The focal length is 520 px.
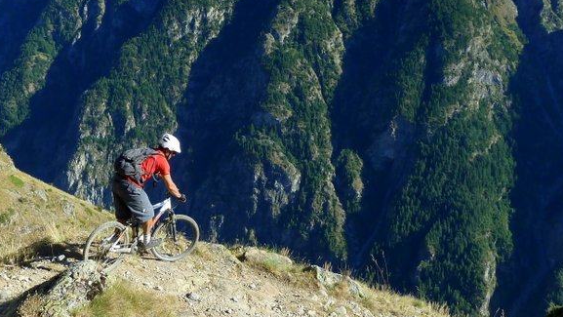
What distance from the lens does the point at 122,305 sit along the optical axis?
981 cm

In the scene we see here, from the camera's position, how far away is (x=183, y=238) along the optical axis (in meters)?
16.3

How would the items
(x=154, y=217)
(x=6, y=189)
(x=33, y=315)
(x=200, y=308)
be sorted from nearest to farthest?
1. (x=33, y=315)
2. (x=200, y=308)
3. (x=154, y=217)
4. (x=6, y=189)

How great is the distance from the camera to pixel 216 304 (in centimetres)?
1255

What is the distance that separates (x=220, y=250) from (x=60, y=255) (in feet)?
15.9

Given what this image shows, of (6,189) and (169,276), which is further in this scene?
(6,189)

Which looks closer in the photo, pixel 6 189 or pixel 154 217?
pixel 154 217

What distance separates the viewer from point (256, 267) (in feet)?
53.0

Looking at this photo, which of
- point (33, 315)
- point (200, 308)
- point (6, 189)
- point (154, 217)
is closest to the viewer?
point (33, 315)

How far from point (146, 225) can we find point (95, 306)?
14.0 feet

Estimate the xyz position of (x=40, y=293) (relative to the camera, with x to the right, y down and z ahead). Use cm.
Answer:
(-446, 250, 930)

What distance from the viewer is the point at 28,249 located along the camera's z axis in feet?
45.0

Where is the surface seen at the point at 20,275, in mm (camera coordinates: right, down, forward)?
(-6184, 2784, 11873)

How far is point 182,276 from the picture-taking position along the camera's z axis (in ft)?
44.2

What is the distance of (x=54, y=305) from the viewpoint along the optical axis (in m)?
8.91

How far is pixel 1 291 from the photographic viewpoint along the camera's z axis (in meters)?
10.9

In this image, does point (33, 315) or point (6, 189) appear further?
point (6, 189)

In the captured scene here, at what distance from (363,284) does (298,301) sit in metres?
5.16

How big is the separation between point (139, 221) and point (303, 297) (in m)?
5.11

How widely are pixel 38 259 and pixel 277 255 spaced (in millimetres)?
7552

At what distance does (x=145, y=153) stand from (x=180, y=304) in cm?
394

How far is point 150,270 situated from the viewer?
43.2 feet

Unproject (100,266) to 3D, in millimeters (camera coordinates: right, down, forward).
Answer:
(-3796, 2264, 10577)
